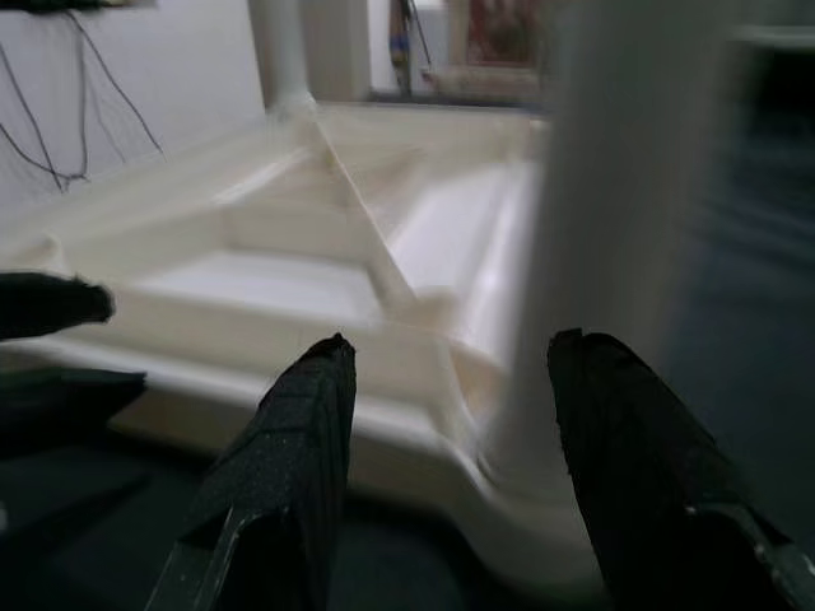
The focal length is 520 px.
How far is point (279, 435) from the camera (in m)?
0.069
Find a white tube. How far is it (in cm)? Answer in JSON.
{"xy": [646, 60], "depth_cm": 9.6}
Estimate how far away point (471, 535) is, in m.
0.152
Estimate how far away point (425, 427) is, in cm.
15.6
